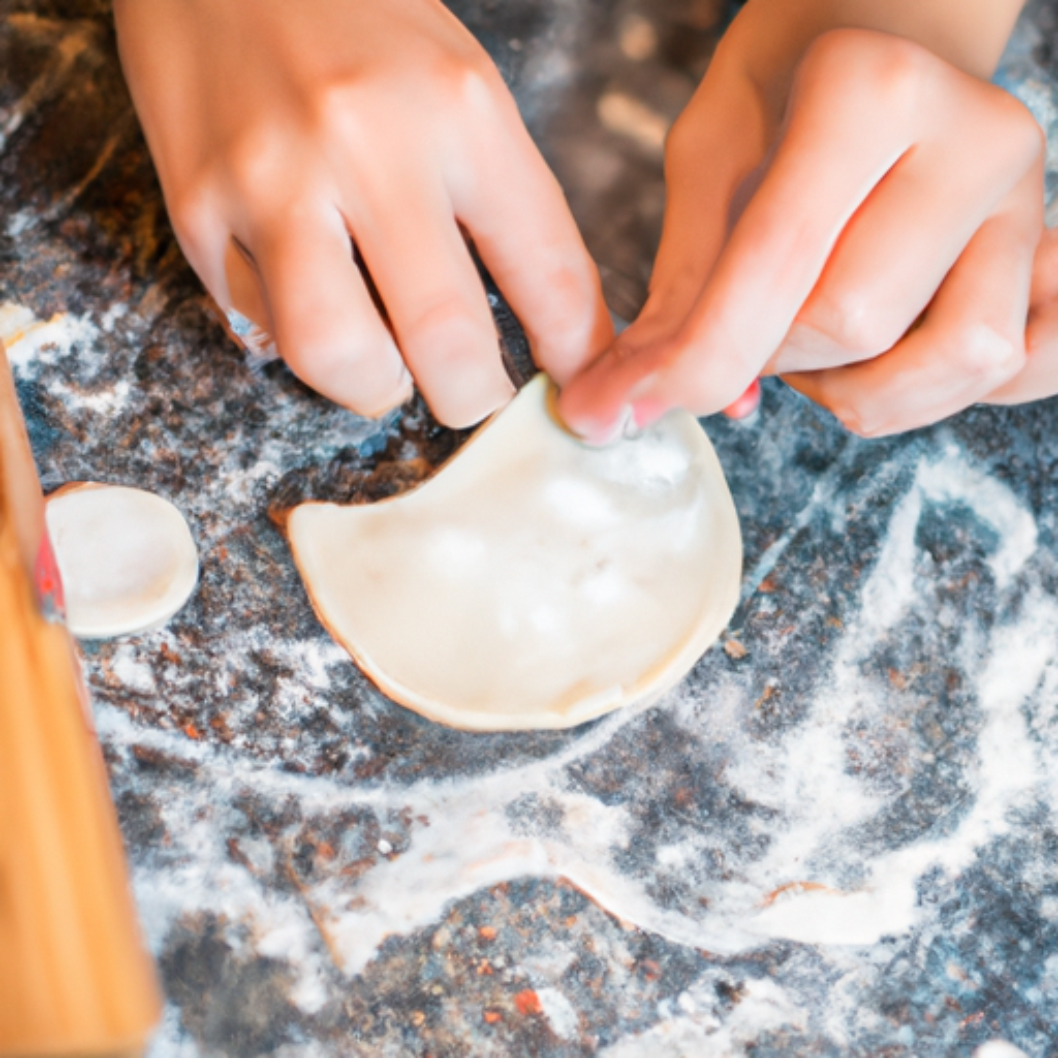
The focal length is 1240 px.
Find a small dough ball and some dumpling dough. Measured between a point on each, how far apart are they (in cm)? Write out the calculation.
Small dough ball: pixel (120, 558), depth ≈ 24.1 cm
Dumpling dough: pixel (532, 571), depth ≈ 25.2 cm
Gap in the image plane ≈ 8.0 cm
Depth gap = 25.2 - 24.1 = 1.1 cm
Straight-line distance = √(gap in the image plane² + depth gap²) = √(8.0² + 1.1²) = 8.1 cm
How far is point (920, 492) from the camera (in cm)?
27.3
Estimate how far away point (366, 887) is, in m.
0.243
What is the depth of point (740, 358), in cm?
21.3
